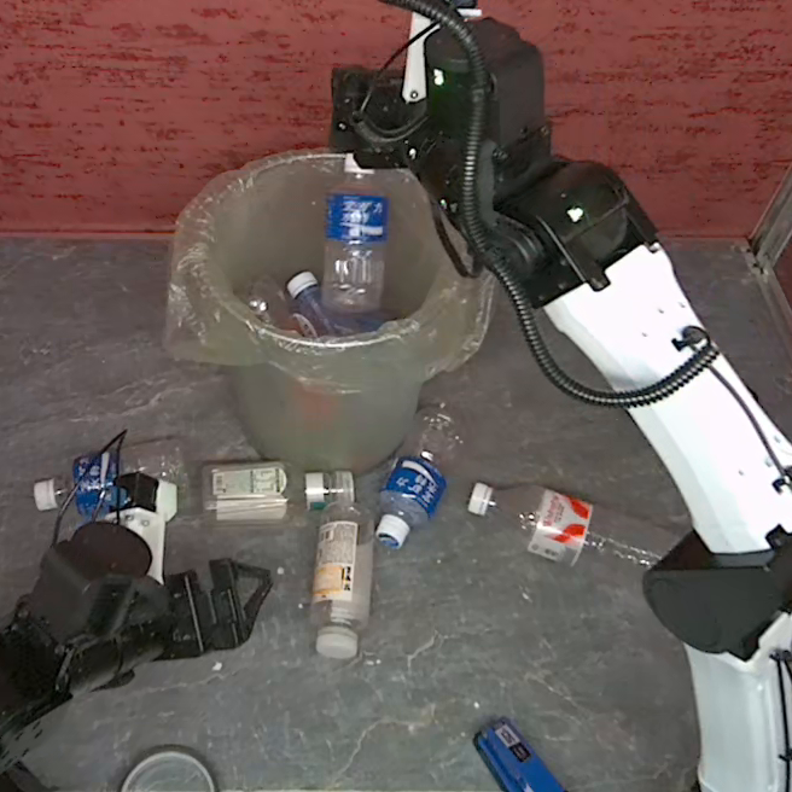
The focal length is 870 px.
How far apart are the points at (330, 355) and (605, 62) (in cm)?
55.0
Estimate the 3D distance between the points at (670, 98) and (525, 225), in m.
0.698
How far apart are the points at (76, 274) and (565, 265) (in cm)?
85.1
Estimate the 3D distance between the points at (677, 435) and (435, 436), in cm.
50.6
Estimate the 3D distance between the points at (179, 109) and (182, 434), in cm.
40.4
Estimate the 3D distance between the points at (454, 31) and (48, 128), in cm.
79.0
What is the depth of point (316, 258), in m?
0.917
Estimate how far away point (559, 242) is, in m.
0.493
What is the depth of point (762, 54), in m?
1.040
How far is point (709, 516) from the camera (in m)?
0.506
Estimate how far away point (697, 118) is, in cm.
110.8
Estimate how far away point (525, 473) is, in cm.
101.0
